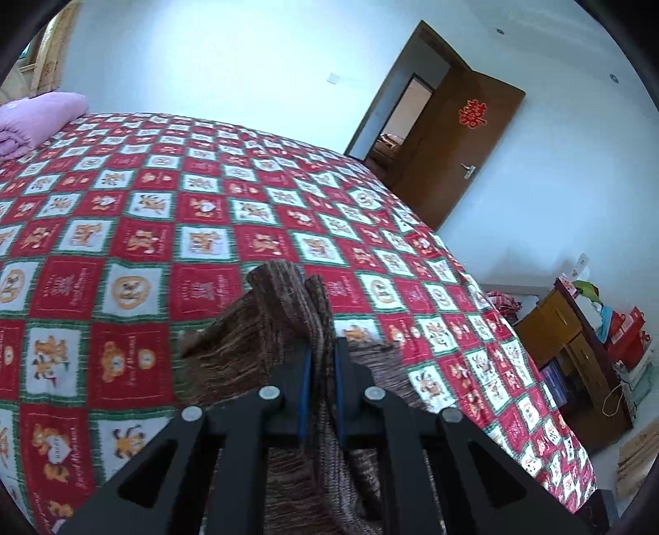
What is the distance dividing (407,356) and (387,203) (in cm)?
60.7

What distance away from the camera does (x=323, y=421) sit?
0.314 ft

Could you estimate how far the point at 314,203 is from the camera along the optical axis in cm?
58.1

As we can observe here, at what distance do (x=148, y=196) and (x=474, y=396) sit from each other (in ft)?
2.170

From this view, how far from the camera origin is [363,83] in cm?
163.2

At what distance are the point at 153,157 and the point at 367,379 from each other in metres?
0.630

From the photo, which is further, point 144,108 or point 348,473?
point 144,108

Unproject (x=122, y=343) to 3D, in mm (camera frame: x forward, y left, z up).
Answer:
(191, 202, -64)

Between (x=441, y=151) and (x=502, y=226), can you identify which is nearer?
(x=502, y=226)

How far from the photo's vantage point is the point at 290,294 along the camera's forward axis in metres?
0.127

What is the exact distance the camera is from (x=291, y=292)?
0.418ft

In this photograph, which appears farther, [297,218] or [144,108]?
[144,108]

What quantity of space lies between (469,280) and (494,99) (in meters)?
2.185

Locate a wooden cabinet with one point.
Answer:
[577,350]

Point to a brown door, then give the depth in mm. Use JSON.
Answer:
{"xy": [466, 144], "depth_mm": 1855}

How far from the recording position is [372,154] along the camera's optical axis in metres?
4.045

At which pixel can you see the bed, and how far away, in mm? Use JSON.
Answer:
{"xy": [136, 231], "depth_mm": 291}

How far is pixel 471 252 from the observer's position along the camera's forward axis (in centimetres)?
198.3

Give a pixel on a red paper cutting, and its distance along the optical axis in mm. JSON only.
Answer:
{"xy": [473, 112], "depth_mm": 1696}

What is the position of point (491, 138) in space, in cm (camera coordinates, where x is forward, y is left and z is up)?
(161.3, -152.8, 128.3)

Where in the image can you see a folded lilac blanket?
[33, 119]

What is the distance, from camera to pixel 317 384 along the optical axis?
4.12 inches
